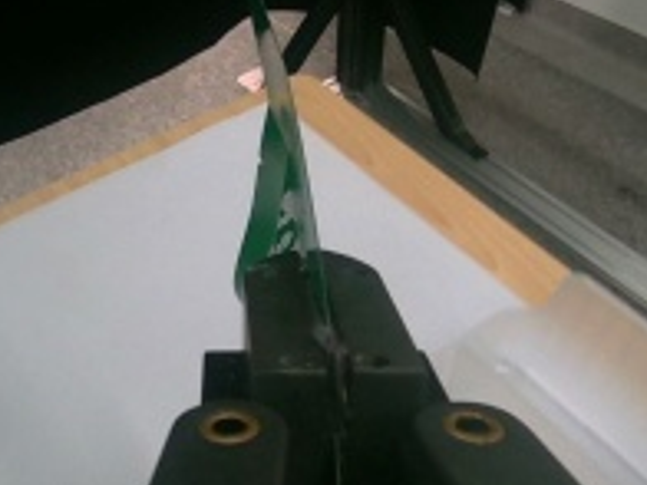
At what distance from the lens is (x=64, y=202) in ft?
1.82

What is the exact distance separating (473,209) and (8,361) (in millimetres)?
363

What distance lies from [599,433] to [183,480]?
411 mm

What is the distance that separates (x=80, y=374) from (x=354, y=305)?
39.6 centimetres

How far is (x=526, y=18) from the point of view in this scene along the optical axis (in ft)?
6.42

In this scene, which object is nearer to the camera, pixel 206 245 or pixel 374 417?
pixel 374 417

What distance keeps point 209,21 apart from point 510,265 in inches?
43.77

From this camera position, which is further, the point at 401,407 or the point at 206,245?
the point at 206,245

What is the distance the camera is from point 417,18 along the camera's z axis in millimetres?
1563

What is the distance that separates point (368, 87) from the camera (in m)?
1.76

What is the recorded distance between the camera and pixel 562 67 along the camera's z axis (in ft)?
5.93

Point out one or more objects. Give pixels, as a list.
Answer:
- clear plastic tub (615,410)

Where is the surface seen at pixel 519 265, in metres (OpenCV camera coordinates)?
(0.141, 0.017, 0.542)

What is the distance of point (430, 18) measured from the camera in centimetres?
153.8

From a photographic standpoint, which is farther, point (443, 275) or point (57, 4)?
point (57, 4)

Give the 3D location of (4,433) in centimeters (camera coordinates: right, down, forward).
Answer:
(-19.7, 11.9, 42.1)

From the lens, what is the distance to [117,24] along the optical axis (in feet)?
4.23

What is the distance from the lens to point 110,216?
1.796 feet
